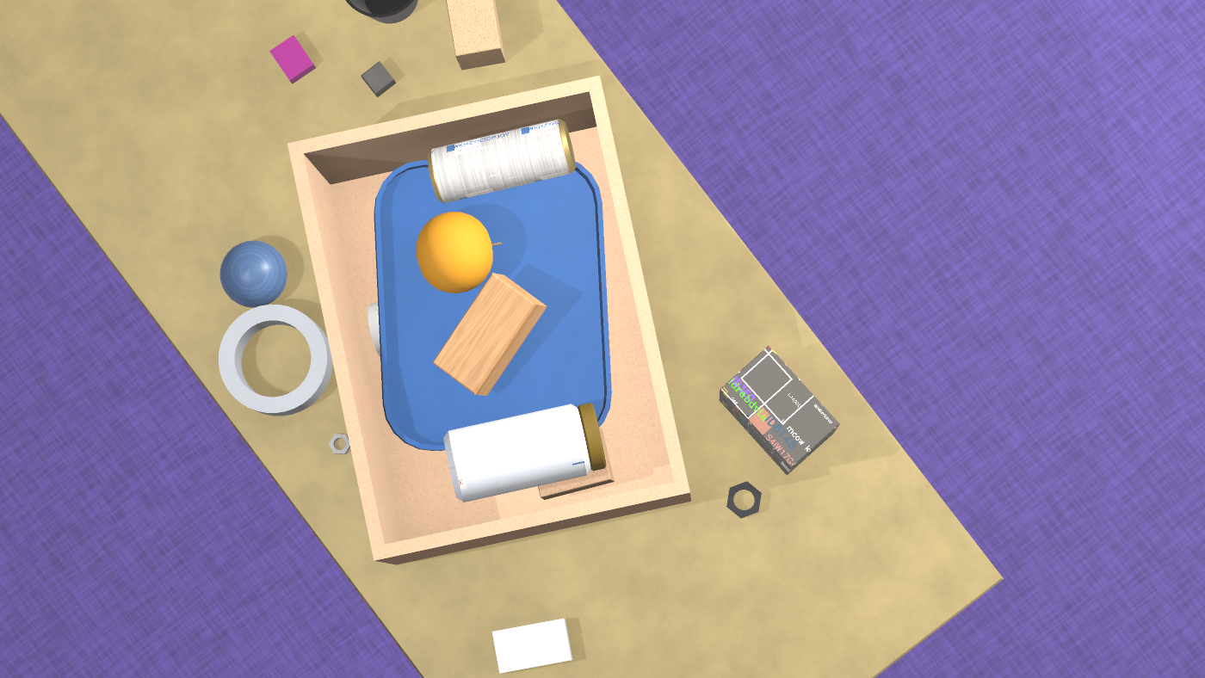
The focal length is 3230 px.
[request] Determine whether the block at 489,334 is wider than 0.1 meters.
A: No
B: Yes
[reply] A: No
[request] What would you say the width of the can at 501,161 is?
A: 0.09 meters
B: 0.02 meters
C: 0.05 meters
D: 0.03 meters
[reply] C: 0.05 meters
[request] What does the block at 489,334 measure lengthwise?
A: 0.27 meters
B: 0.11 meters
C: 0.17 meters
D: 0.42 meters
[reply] B: 0.11 meters
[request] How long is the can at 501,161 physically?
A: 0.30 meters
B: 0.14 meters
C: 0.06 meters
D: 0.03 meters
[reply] B: 0.14 meters
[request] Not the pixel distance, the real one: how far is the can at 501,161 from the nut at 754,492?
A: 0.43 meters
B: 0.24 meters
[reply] A: 0.43 meters
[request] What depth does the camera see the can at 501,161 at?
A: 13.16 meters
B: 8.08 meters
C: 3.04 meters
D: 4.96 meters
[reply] C: 3.04 meters
